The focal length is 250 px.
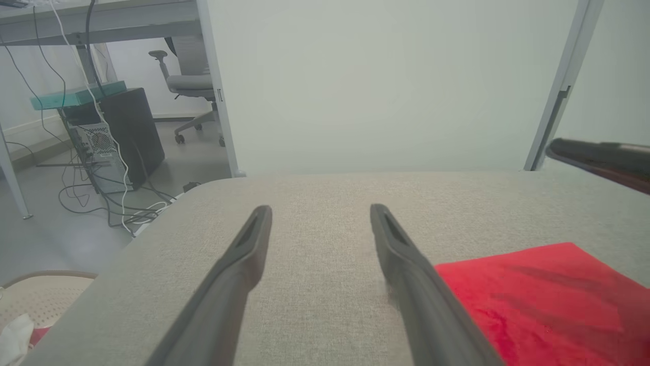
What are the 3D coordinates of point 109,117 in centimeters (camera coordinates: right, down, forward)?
(-86.9, -31.1, 96.3)

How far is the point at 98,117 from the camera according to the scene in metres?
0.930

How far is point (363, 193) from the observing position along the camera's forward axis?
1.361 ft

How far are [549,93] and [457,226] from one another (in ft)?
2.290

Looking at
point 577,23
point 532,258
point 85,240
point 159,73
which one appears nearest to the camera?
point 532,258

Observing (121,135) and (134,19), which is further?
(121,135)

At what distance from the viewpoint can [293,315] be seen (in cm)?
22.9

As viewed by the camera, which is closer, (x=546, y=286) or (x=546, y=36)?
(x=546, y=286)

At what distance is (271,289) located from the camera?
0.832 ft

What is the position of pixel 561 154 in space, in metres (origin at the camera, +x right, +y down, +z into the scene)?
(0.158, -0.027, 0.160)

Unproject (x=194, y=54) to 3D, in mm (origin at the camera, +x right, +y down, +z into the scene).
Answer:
(-1126, -1200, 2084)

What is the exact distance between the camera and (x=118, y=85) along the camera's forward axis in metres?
1.068

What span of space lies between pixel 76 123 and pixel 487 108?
1491 millimetres

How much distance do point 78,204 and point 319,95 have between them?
141.5 cm

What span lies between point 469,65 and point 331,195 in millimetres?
591

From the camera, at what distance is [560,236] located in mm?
301

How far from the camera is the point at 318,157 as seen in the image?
817 millimetres

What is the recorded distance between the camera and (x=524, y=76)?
2.232ft

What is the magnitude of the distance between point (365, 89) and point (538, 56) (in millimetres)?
481

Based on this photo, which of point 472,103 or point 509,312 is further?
point 472,103

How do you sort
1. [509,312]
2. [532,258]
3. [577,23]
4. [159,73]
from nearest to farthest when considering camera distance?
[509,312] < [532,258] < [577,23] < [159,73]

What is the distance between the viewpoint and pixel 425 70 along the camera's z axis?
686 mm

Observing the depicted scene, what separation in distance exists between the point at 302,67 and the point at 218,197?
1.525ft
